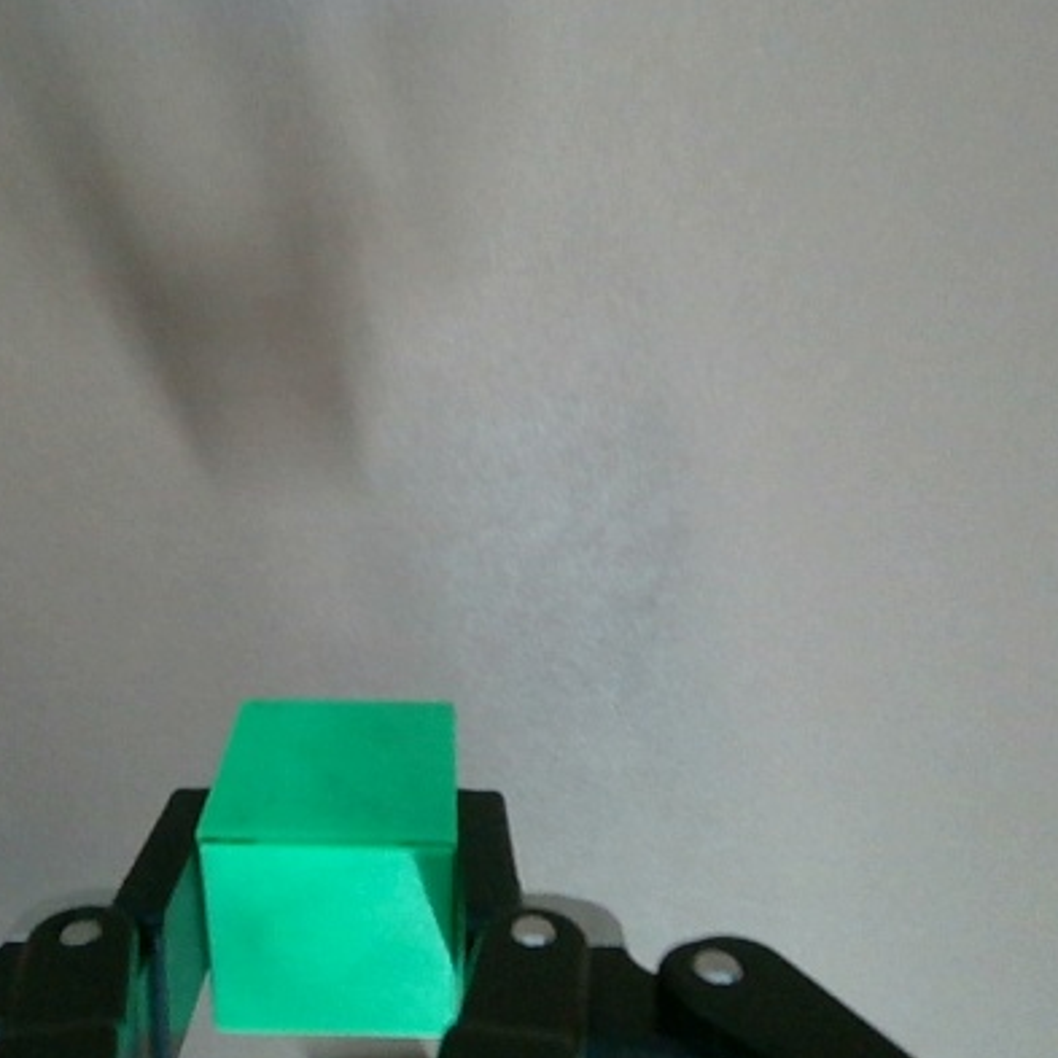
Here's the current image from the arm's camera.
the green cube located at [329, 819], width
A. 15.5 cm
B. 3.3 cm
C. 1.5 cm
D. 7.1 cm
B. 3.3 cm
